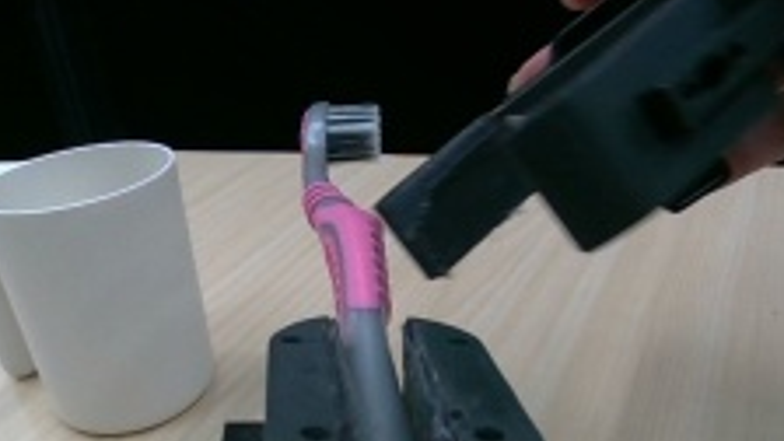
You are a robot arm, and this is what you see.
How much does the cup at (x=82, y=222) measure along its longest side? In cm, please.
close to 11.6 cm
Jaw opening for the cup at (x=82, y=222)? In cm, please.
Somewhere near 6.6 cm.
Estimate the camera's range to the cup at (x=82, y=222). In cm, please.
Maybe 25.2 cm.
